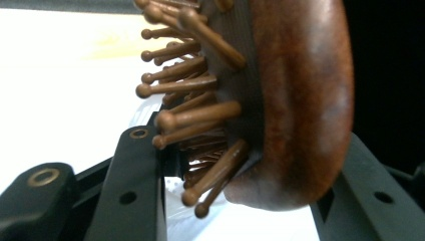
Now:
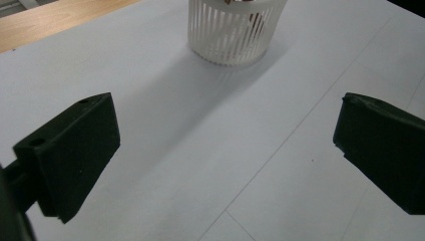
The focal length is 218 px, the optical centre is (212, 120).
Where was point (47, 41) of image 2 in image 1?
out of view
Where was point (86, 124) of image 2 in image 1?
on the gripper
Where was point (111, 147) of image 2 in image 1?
on the gripper
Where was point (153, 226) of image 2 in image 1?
out of view
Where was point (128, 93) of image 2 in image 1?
out of view
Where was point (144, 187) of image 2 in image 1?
out of view
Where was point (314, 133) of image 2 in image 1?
out of view
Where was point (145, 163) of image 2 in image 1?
out of view
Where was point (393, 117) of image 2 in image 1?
on the gripper
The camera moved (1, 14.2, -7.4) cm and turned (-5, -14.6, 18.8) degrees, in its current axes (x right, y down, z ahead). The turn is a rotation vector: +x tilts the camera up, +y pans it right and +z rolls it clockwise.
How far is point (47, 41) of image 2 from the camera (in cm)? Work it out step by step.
Same point in image 1: out of view, so can't triangulate
Estimated depth ≈ 27.1 cm
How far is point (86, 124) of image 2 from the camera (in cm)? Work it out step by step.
Same point in image 1: it moves with the camera, so can't triangulate
Estimated depth ≈ 6.8 cm
